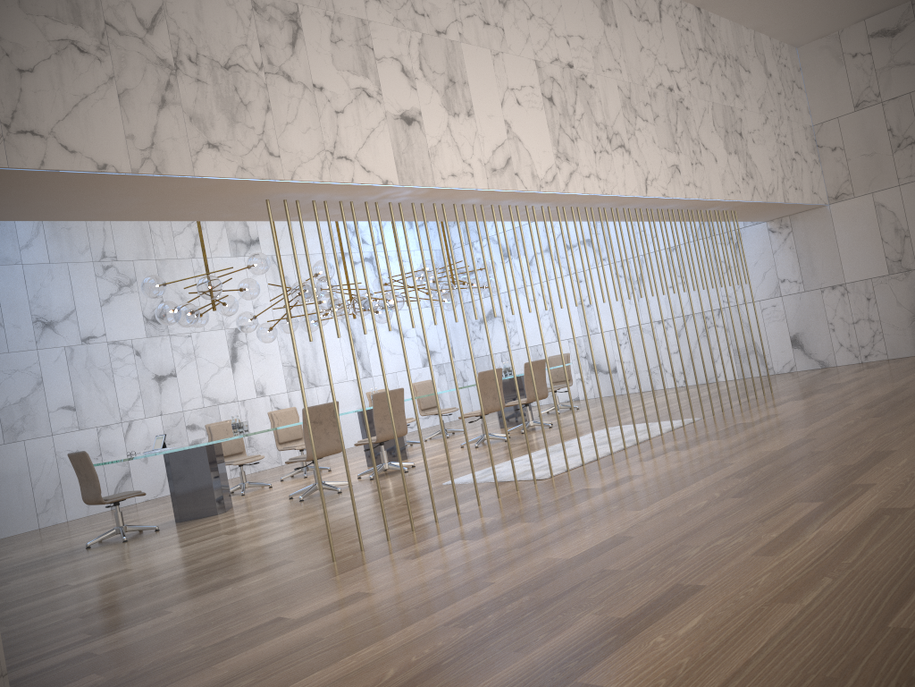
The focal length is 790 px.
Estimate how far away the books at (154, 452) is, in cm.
842.7
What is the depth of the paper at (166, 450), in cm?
835.6
